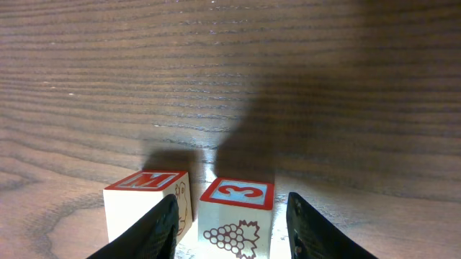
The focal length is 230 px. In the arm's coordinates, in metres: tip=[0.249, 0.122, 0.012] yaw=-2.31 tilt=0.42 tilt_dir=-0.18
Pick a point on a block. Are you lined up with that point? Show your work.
Block: at (235, 202)
Spot straight below the gripper: (227, 214)
Error right in the picture ≈ 0.003 m
Error up in the picture ≈ 0.006 m
Picture right, in the arm's axes = (cos(yaw), sin(yaw)) = (cos(-2.31), sin(-2.31)) = (-0.674, -0.739)
Picture up, in the arm's axes = (-sin(yaw), cos(yaw)) = (0.739, -0.674)
Move = error right × picture right + error up × picture up = 0.003 × (-0.674, -0.739) + 0.006 × (0.739, -0.674) = (0.002, -0.006) m
Target = tip + move = (0.249, 0.122) + (0.002, -0.006) = (0.251, 0.116) m
Length of the move = √(0.002² + (-0.006)²) = 0.006 m
Lined up (within 0.02 m)? 0.006 < 0.02, so yes
